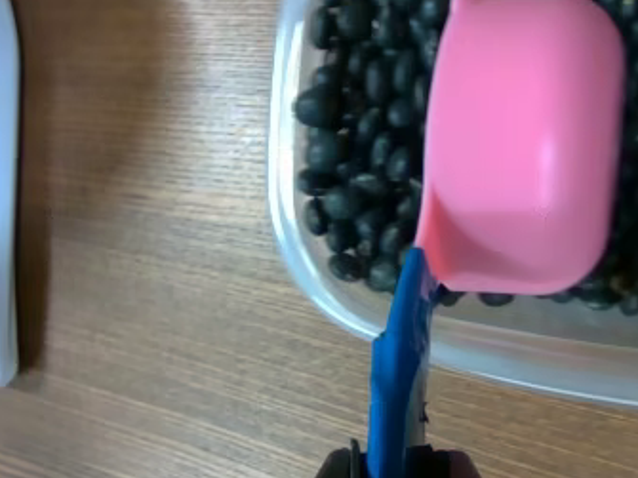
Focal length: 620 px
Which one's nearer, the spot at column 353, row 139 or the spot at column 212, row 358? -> spot at column 353, row 139
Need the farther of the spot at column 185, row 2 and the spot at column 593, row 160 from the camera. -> spot at column 185, row 2
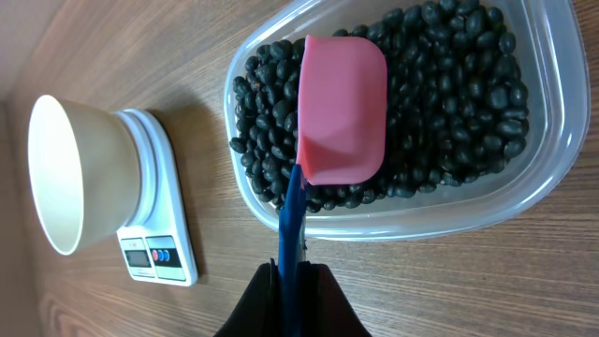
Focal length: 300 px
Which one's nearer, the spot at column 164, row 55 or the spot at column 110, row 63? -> spot at column 164, row 55
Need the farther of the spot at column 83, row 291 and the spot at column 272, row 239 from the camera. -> spot at column 83, row 291
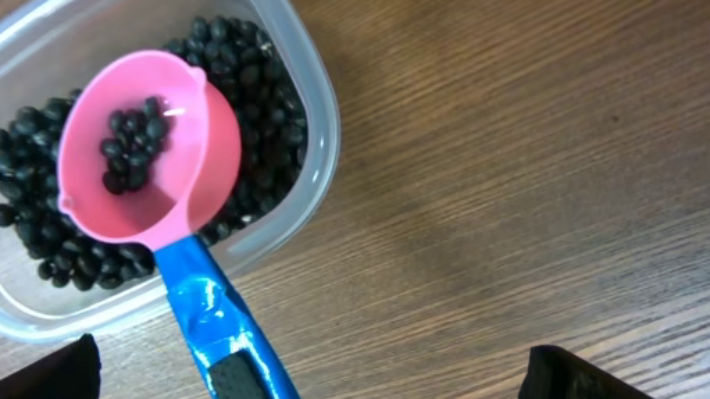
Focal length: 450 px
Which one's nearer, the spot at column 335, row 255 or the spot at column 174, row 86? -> spot at column 174, row 86
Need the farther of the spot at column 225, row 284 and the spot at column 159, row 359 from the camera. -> spot at column 159, row 359
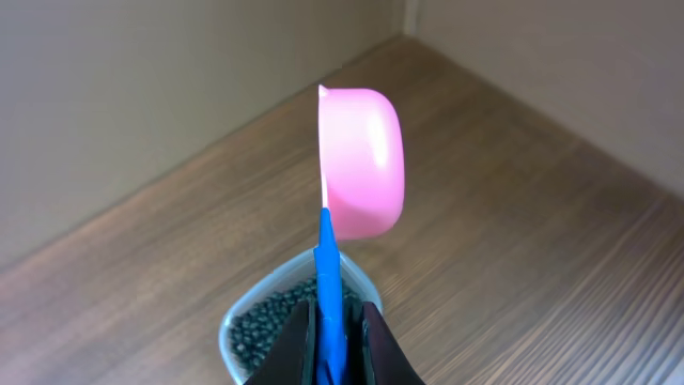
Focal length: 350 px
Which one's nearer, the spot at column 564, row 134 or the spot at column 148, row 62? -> spot at column 148, row 62
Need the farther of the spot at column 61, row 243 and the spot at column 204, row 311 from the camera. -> spot at column 61, row 243
